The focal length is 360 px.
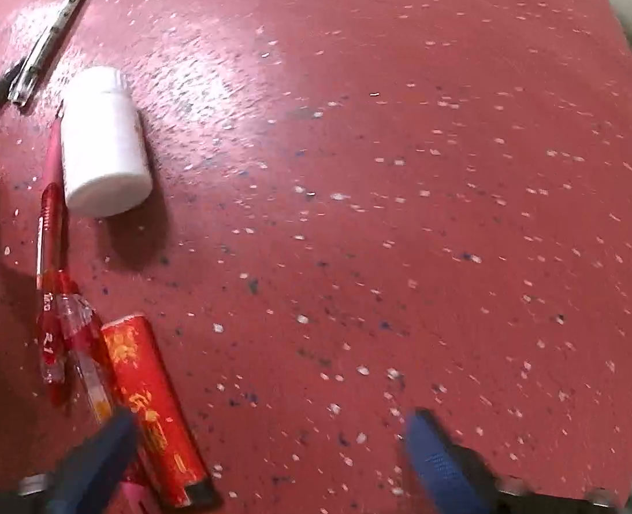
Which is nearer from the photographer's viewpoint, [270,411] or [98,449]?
[98,449]

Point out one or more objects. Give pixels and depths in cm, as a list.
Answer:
- white bottle (103,142): 10.3 cm
- red pens (54,262): 11.7 cm
- red lighter (151,408): 11.1 cm

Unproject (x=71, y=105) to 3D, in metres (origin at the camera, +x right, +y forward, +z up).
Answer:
(-0.092, 0.108, 0.065)

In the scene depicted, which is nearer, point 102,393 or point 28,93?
point 102,393

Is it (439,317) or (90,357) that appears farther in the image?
(439,317)

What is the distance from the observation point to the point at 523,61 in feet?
0.569

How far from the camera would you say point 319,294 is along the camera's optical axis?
135 millimetres

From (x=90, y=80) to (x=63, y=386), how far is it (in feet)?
0.416

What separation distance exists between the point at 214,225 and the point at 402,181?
79 mm

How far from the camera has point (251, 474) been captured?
0.393 feet

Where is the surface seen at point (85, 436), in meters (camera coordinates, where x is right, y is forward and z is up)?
(-0.097, 0.113, -0.073)

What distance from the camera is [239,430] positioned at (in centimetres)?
12.2

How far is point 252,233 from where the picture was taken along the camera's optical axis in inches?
5.33

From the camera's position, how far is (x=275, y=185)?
0.140m

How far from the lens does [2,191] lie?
0.410 feet

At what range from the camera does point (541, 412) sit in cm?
13.9

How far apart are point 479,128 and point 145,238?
0.162 metres

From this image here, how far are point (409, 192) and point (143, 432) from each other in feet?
0.467
